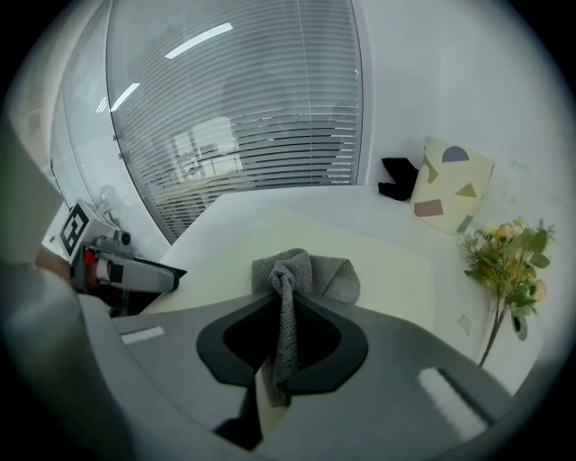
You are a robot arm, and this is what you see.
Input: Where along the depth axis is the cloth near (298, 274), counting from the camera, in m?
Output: 0.117 m
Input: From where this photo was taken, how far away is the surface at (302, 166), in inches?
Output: 17.6 in
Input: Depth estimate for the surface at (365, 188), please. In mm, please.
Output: 395 mm
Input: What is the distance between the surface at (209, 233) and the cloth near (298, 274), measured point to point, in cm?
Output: 26.7 cm
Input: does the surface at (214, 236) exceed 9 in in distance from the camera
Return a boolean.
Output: True
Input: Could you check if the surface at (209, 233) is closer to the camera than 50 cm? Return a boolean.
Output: True
